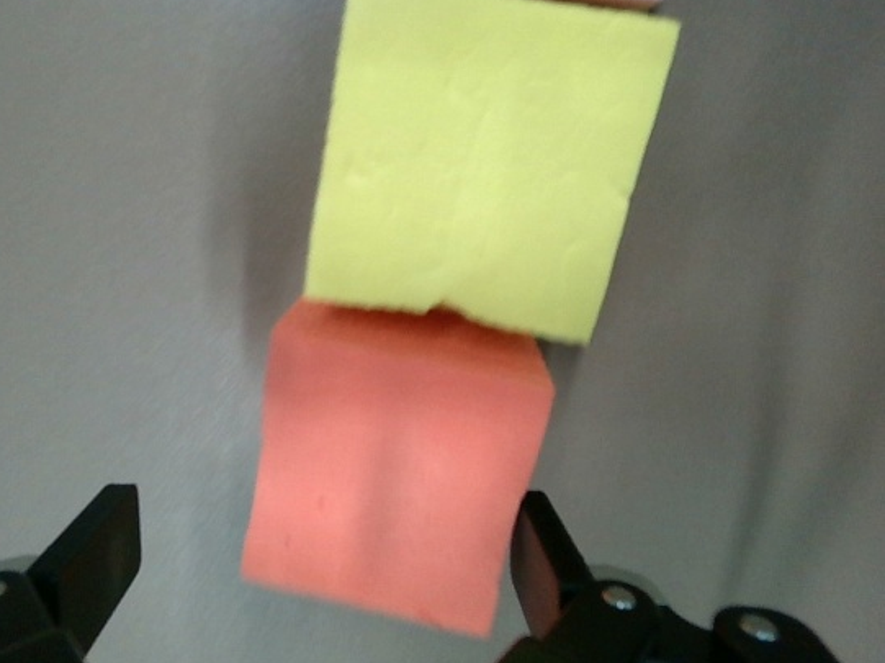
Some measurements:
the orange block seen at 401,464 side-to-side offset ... Right: 0.02 meters
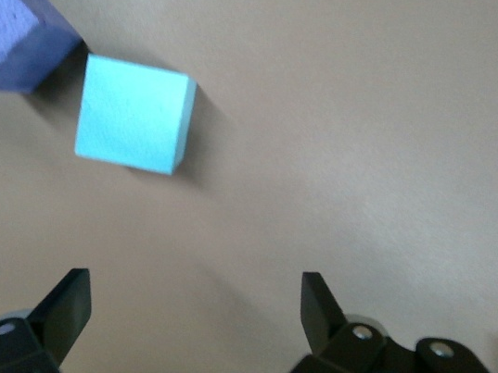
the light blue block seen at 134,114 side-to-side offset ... Left: 0.04 meters
